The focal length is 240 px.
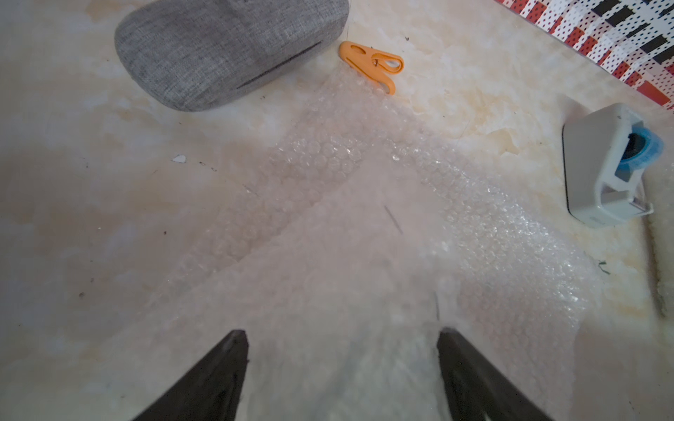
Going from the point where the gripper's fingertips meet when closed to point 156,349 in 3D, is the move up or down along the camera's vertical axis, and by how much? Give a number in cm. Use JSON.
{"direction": "down", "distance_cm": 2.0}

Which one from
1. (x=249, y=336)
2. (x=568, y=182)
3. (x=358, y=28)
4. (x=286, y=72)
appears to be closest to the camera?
(x=249, y=336)

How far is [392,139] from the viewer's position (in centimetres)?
20.2

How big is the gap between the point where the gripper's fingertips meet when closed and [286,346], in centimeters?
6.4

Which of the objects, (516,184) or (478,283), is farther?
(516,184)

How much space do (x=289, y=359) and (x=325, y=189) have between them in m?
0.105

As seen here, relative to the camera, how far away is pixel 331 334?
0.152 m

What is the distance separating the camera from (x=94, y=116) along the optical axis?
0.463ft

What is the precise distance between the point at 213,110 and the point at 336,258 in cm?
12.7

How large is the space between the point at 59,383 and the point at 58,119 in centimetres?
13.1

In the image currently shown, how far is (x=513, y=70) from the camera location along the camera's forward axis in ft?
0.919

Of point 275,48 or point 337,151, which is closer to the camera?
point 275,48

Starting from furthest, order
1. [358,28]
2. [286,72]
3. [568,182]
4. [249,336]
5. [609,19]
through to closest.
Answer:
1. [609,19]
2. [568,182]
3. [358,28]
4. [286,72]
5. [249,336]

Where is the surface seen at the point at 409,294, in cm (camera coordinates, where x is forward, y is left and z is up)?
(17.4, -5.2, -6.0)

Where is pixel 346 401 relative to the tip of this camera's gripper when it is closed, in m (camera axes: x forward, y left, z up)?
(0.051, -0.005, -0.062)

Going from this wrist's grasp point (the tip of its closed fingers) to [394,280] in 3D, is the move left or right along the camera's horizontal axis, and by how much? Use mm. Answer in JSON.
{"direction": "right", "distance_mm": 40}

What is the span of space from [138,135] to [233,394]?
0.487 ft

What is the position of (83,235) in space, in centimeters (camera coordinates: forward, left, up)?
(12.7, 13.7, -1.4)

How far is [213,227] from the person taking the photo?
0.146 meters

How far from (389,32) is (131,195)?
24.8 centimetres

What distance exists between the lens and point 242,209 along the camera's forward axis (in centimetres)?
15.3

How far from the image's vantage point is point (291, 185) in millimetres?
166

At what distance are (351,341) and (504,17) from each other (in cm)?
39.9

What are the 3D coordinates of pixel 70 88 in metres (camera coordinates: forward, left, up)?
(0.141, 0.161, 0.067)

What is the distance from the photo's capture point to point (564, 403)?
194mm

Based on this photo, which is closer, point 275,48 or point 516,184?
point 275,48

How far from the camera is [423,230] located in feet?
0.624
